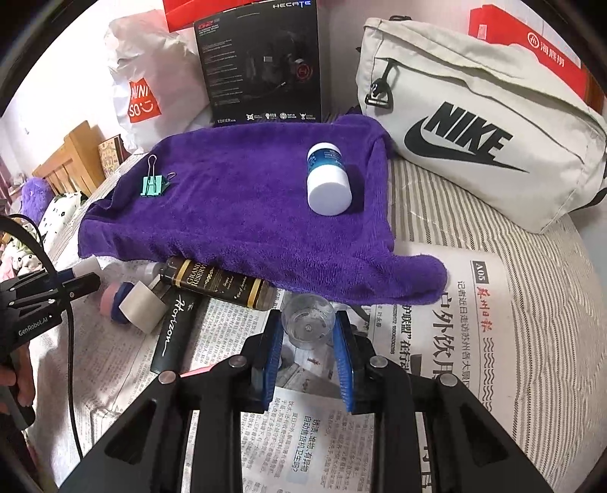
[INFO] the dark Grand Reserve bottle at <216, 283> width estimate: 2 cm
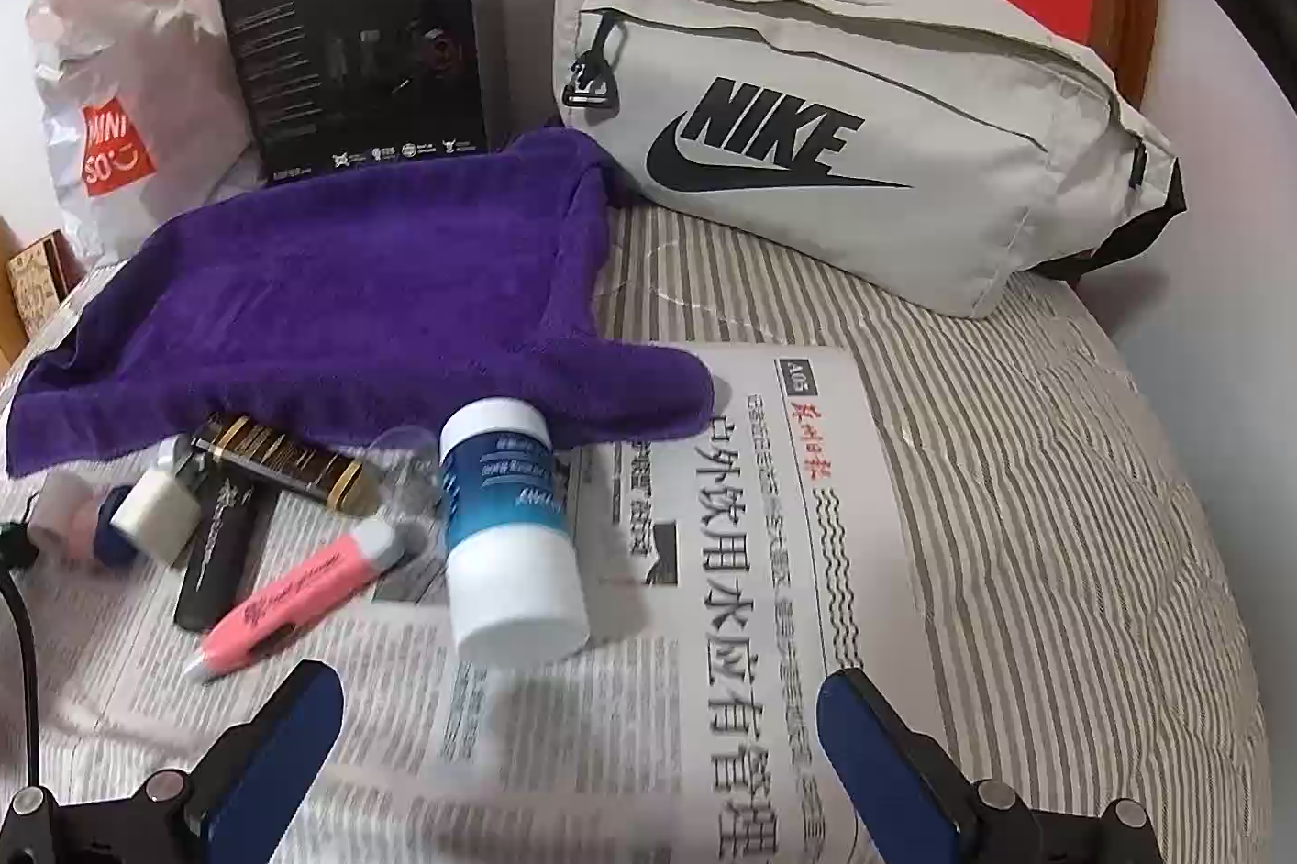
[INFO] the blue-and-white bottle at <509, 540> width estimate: 3 cm
